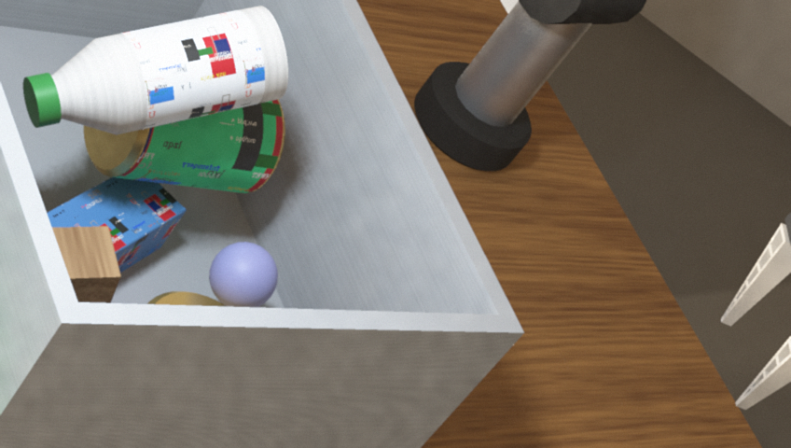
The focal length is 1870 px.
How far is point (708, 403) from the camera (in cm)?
143.5
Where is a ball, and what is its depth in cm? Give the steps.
Pixel: (243, 275)
Endpoints: (209, 274), (277, 274)
Apparent span = 277 - 209 = 68 px
Actual span ~ 4.2 cm
Depth = focal length * actual span / apparent span = 1870 * 4.2 / 68 = 115.5 cm
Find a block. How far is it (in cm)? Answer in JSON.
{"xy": [90, 261], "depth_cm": 107.0}
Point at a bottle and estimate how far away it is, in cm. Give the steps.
Pixel: (165, 74)
Endpoints: (25, 103), (284, 49)
Apparent span = sqrt((284 - 25)**2 + (103 - 49)**2) = 265 px
Actual span ~ 15.5 cm
Depth = focal length * actual span / apparent span = 1870 * 15.5 / 265 = 109.4 cm
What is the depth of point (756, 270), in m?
1.341
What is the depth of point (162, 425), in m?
1.006
